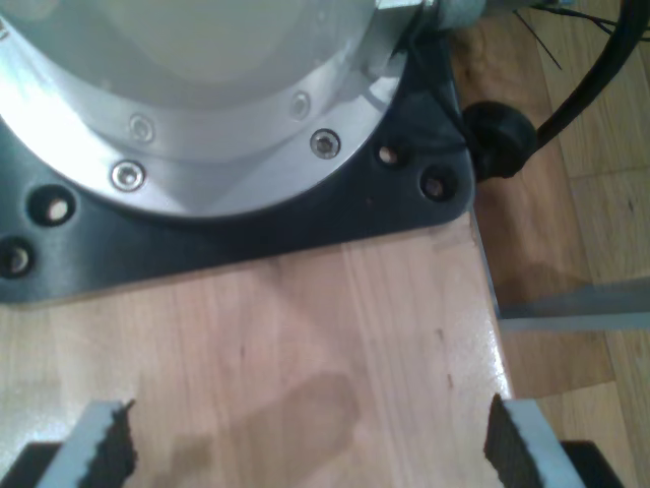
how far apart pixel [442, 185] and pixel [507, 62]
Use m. 0.99
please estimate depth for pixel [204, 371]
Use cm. 17
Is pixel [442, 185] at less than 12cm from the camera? nope
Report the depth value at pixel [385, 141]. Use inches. 7
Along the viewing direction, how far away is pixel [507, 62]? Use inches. 43
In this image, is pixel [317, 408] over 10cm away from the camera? yep
